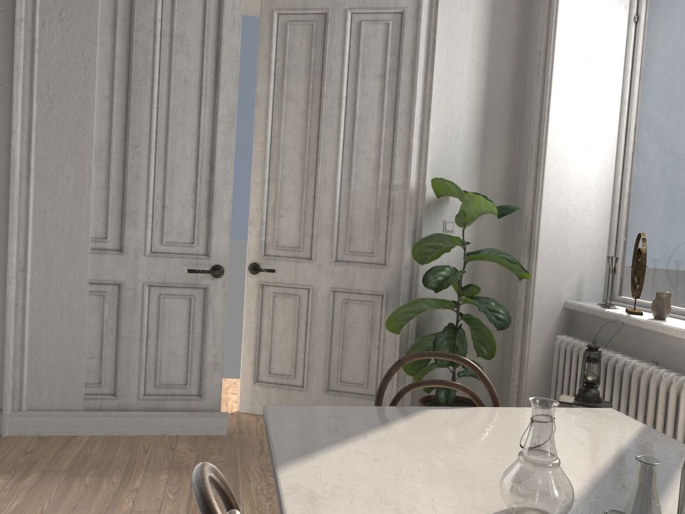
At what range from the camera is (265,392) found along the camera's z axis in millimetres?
4095

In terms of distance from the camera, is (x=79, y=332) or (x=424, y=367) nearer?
(x=79, y=332)

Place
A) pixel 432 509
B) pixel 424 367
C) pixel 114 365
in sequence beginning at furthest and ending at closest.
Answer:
pixel 424 367 → pixel 114 365 → pixel 432 509

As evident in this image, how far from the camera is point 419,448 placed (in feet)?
4.78

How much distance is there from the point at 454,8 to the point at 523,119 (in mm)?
813

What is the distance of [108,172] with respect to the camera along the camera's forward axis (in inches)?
140

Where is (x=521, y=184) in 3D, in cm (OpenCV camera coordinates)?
(114, -46, 387)

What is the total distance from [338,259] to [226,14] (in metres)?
1.61

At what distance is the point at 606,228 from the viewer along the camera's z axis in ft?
12.1

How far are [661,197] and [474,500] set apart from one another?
2736mm

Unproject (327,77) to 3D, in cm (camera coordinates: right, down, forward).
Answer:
(-10, -115, 393)

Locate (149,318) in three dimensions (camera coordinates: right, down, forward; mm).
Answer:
(-1144, 364, 3628)

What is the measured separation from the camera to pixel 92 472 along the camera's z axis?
9.99ft

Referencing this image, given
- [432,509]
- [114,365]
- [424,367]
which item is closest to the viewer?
[432,509]

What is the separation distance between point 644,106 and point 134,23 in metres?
2.96

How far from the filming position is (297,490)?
1184mm

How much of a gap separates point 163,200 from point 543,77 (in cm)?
237

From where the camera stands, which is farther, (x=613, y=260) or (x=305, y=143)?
(x=305, y=143)

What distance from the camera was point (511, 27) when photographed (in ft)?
12.8

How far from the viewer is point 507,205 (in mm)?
3260

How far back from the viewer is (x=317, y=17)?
156 inches

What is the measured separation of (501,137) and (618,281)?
1.14 meters

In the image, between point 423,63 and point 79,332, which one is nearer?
point 79,332
